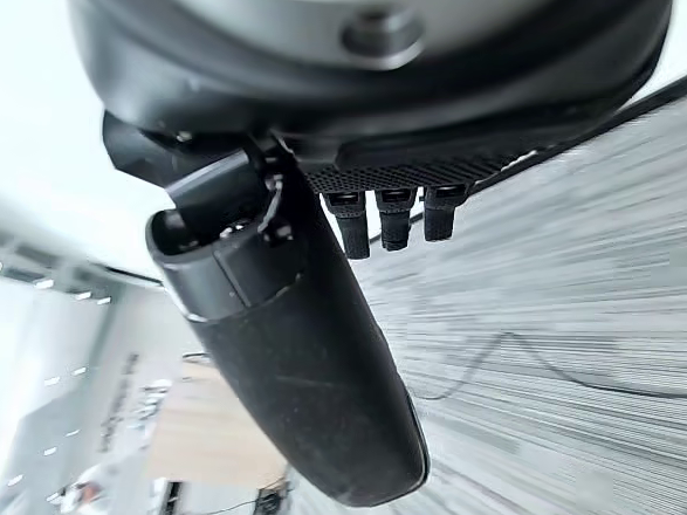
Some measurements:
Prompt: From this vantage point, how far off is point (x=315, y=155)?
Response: Approx. 6.8 cm

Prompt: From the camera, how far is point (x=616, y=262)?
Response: Approx. 73.8 cm

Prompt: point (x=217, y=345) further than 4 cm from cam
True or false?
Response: True

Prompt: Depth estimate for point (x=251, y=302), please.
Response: Approx. 6.6 cm

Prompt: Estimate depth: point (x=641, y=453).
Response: Approx. 59.4 cm

